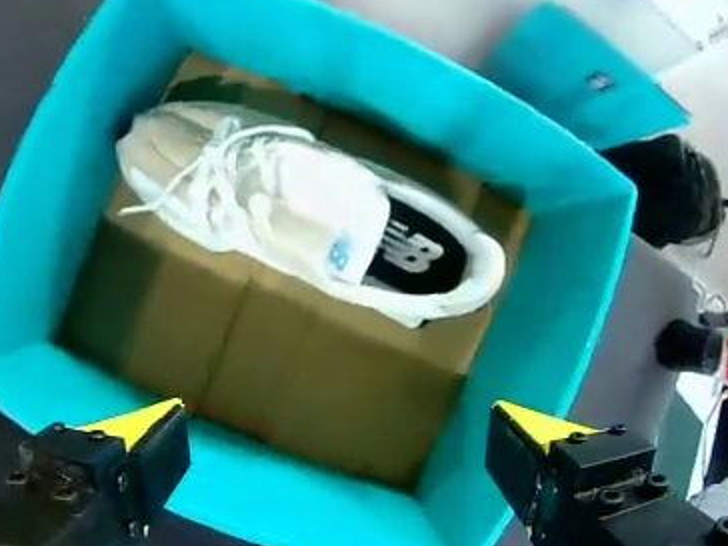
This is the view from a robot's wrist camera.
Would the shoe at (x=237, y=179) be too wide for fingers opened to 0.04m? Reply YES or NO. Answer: YES
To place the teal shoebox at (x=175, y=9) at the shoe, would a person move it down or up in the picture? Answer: Down
